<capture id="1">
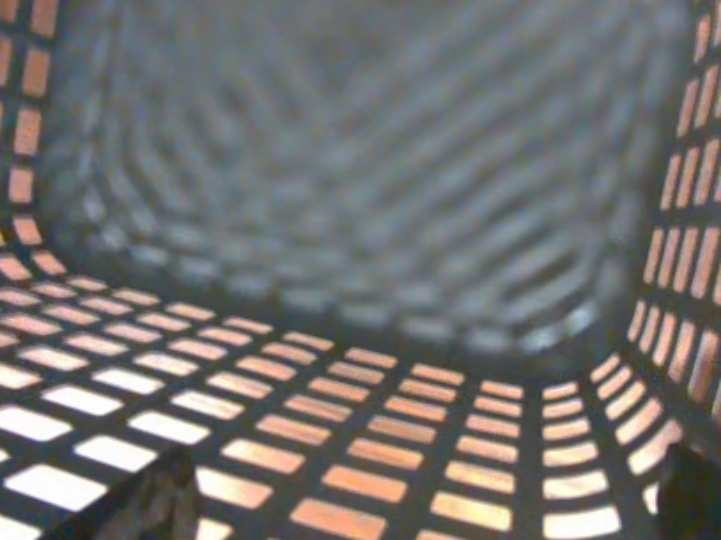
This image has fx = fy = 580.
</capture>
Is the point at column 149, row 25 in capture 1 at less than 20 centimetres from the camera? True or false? False
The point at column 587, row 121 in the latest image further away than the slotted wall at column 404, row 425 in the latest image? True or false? True
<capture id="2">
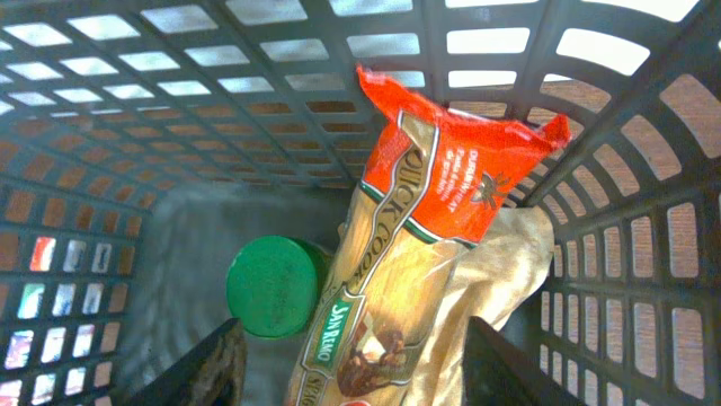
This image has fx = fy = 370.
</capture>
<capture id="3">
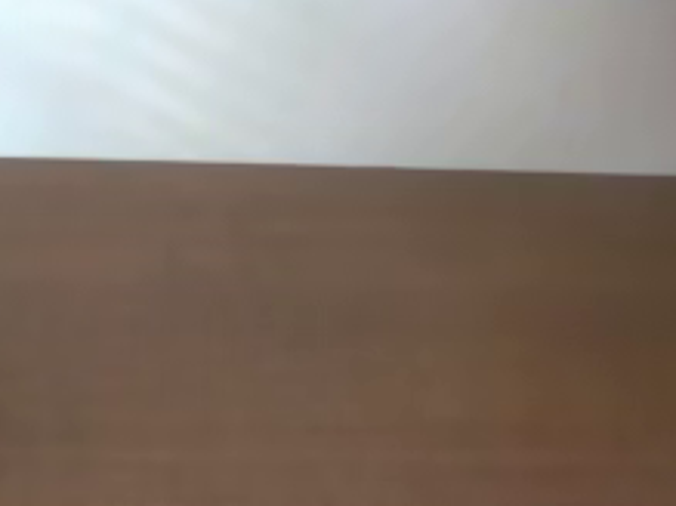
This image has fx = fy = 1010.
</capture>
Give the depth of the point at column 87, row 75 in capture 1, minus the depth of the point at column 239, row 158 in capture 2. 10.7 centimetres
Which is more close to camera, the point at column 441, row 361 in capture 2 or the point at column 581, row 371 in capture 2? The point at column 581, row 371 in capture 2
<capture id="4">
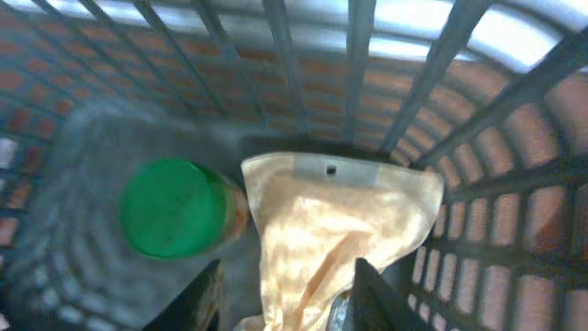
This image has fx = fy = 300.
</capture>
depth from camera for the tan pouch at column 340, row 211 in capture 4 Approx. 21.0 centimetres
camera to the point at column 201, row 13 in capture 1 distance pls Approx. 35.4 centimetres
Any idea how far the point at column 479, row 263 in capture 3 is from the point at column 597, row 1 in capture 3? Approx. 19.2 centimetres
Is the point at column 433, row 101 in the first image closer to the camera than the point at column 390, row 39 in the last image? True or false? False
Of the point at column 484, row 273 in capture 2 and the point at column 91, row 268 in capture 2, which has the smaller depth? The point at column 484, row 273 in capture 2
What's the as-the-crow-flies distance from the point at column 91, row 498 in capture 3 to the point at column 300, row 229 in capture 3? Approx. 24.8 centimetres
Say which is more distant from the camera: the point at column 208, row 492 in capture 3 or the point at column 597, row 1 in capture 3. The point at column 597, row 1 in capture 3
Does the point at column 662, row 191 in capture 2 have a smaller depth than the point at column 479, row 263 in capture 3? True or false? True
